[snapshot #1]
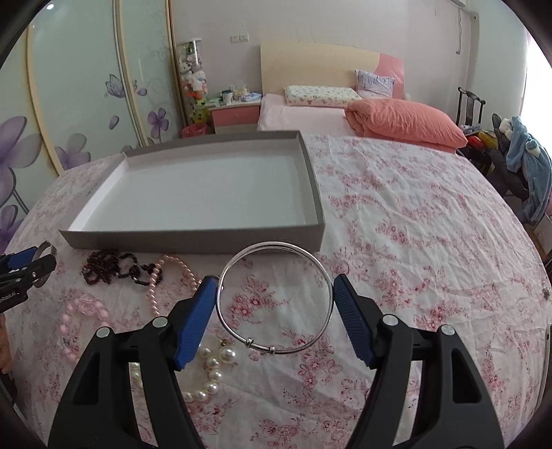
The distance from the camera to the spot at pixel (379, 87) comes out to 158.6 centimetres.
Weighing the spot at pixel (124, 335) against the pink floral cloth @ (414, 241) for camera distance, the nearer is the spot at pixel (124, 335).
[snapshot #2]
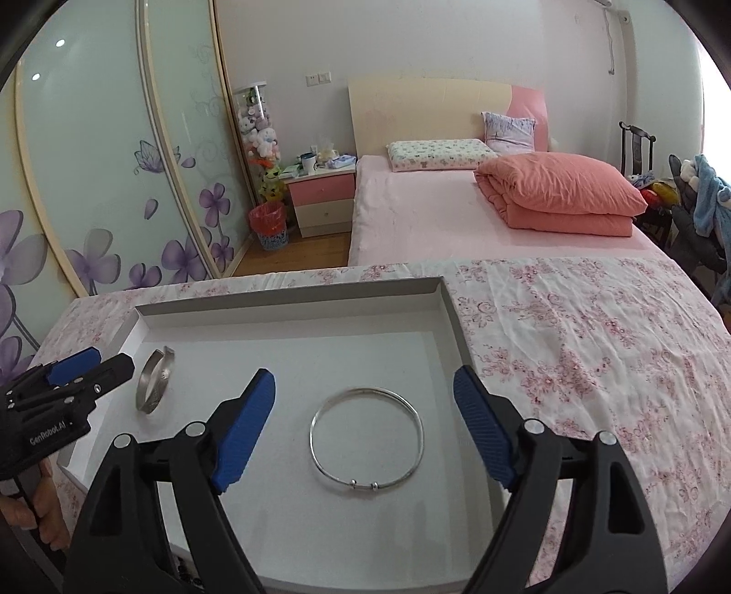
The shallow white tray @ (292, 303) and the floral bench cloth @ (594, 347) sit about 26.6 centimetres from each other.
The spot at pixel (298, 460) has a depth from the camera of 15.1 centimetres.
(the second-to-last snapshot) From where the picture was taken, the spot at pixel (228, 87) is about 183.7 centimetres away.
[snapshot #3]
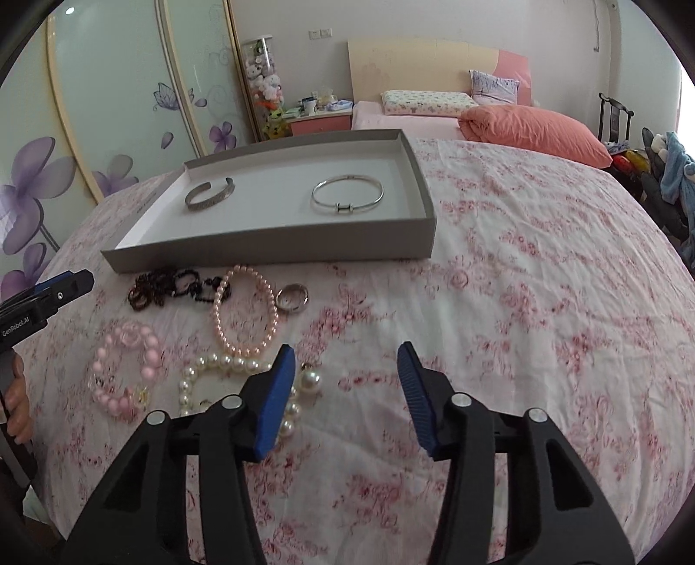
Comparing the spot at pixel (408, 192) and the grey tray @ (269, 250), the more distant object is the spot at pixel (408, 192).
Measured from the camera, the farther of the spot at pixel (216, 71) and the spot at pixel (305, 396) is the spot at pixel (216, 71).
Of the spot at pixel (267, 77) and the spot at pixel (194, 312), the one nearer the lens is the spot at pixel (194, 312).
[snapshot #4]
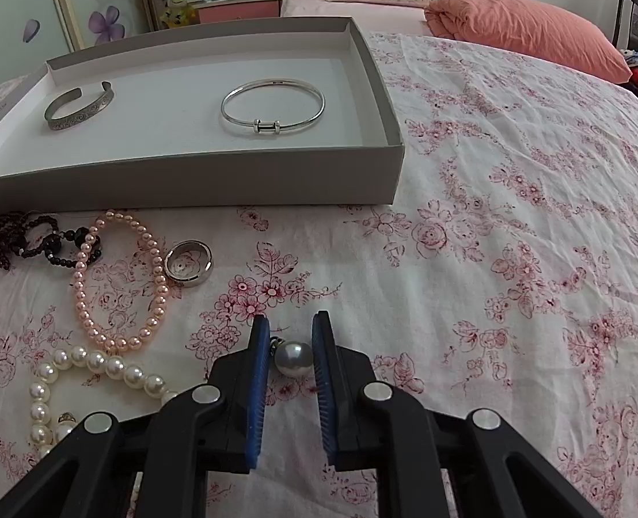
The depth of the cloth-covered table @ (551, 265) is 15.1 centimetres.
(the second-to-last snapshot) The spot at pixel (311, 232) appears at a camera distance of 17.0 centimetres.
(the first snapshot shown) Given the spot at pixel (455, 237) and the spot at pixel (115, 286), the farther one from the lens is the spot at pixel (455, 237).
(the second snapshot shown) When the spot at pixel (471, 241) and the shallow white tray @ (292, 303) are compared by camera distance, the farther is the spot at pixel (471, 241).
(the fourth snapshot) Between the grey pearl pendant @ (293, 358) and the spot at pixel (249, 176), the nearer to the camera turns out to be the grey pearl pendant @ (293, 358).
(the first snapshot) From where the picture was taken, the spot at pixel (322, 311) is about 14.9 centimetres away.
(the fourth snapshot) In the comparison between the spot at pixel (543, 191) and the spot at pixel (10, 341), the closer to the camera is the spot at pixel (10, 341).
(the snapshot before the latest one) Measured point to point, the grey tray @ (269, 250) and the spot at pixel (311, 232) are 3.6 centimetres apart.
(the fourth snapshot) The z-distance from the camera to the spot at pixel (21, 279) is 14.0 centimetres.
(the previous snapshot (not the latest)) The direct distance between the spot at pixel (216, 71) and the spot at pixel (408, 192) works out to 202.7 centimetres.
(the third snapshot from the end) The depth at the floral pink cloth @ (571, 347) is 18.4 centimetres.
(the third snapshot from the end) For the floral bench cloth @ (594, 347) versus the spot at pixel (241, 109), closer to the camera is the floral bench cloth @ (594, 347).
